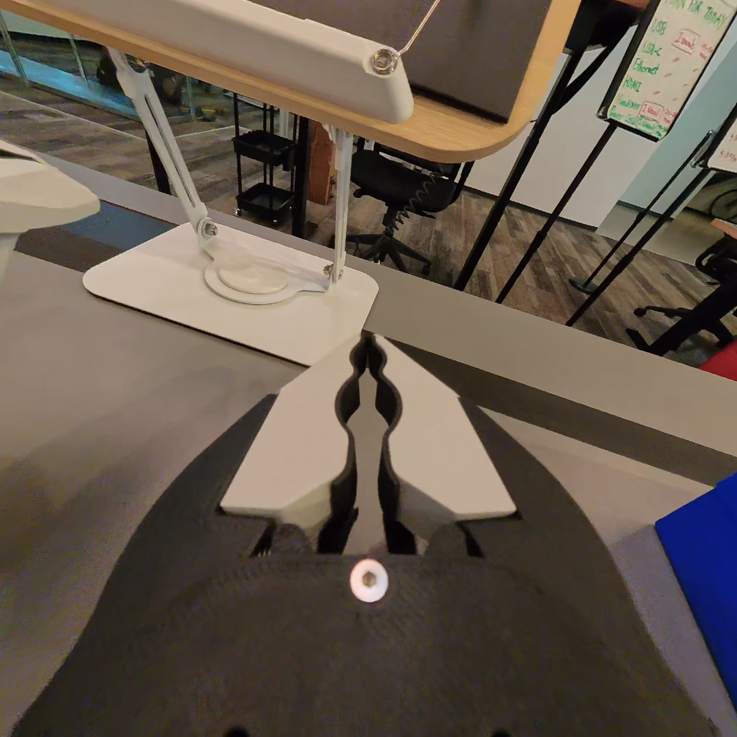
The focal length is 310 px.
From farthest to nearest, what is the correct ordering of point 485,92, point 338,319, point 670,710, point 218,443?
1. point 338,319
2. point 485,92
3. point 218,443
4. point 670,710

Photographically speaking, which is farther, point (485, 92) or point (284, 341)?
point (284, 341)

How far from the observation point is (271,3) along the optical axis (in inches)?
6.09

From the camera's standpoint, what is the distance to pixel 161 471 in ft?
0.544

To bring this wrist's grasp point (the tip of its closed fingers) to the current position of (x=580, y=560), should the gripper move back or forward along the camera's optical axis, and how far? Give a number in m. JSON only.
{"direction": "back", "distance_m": 0.096}

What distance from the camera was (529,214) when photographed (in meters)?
3.778

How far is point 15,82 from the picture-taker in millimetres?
2753

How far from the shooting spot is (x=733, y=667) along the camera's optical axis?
15.3 cm

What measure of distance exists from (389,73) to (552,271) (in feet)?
9.930

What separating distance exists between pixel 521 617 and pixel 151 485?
179 millimetres

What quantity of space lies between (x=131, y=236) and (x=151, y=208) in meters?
0.072

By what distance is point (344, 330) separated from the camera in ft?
0.910

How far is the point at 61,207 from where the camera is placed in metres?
0.119

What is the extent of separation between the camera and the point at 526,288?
2263 millimetres

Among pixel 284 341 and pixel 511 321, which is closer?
pixel 284 341

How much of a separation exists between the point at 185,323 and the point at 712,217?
7557 mm

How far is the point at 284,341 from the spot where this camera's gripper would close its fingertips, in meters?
0.119

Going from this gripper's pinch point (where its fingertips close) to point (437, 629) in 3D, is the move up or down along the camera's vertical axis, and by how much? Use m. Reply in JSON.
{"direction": "down", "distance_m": 0.052}

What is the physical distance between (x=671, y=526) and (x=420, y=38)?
31.8cm

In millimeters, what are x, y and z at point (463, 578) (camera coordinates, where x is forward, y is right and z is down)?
(50, 15, 34)

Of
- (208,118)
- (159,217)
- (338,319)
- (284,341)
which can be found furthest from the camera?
(208,118)

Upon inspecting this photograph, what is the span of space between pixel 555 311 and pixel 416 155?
2.330 m

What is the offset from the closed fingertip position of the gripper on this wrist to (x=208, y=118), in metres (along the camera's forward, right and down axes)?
(3.231, -1.750, -2.721)

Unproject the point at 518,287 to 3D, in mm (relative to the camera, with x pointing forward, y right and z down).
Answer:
(2246, 1092, -587)

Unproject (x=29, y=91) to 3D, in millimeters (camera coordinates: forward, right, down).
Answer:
(2669, -2928, -2387)

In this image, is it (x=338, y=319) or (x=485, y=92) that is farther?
(x=338, y=319)

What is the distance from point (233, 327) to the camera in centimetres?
24.8
